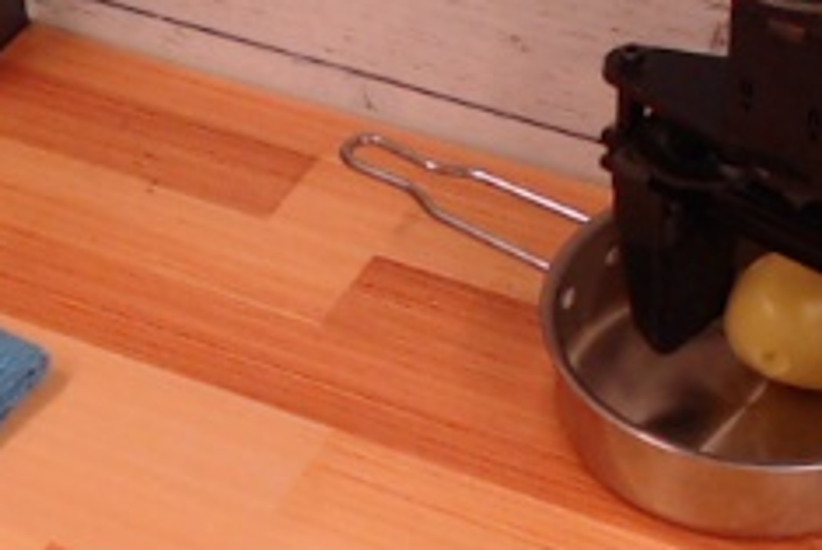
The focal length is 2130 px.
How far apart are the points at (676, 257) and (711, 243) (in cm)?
1.3
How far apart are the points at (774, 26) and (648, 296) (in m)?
0.09
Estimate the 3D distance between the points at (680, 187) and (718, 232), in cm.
2.6
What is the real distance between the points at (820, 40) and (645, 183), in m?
0.06
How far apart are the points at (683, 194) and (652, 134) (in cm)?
1.5
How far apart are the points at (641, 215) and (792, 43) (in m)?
0.07
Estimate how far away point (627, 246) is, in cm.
47.4
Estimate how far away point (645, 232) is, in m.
0.47
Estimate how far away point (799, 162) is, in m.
0.42
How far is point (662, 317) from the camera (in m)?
0.48
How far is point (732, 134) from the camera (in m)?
0.43
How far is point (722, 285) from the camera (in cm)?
49.5
